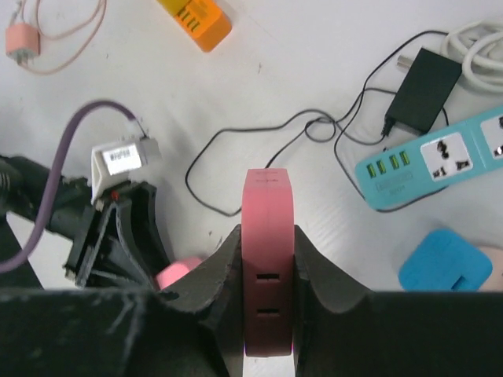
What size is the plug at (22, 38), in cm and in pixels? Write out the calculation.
Actual span ≈ 5.8 cm
Edges: (22, 23), (22, 63)
Span in pixels = 63 - 23 = 40 px
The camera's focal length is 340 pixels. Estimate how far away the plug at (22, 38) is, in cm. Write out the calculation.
Depth = focal length · actual span / span in pixels = 340 · 5.8 / 40 = 49.3 cm
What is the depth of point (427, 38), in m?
0.35
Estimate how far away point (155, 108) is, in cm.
44.1
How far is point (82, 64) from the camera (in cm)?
49.0
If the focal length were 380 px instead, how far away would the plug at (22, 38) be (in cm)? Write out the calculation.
Depth = focal length · actual span / span in pixels = 380 · 5.8 / 40 = 55.1 cm
